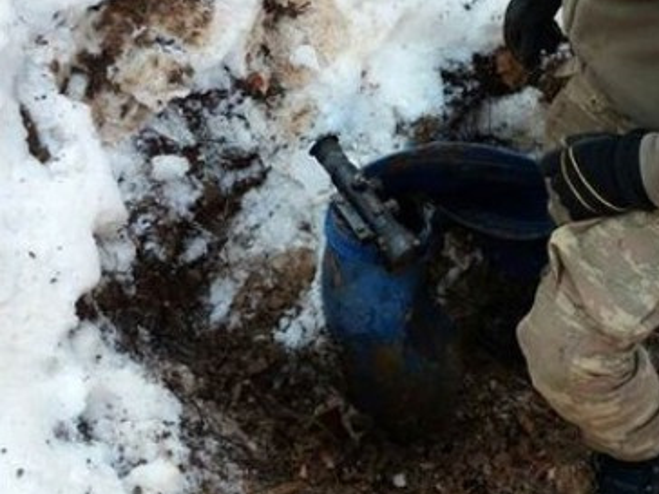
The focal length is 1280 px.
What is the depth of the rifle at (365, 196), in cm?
266.8
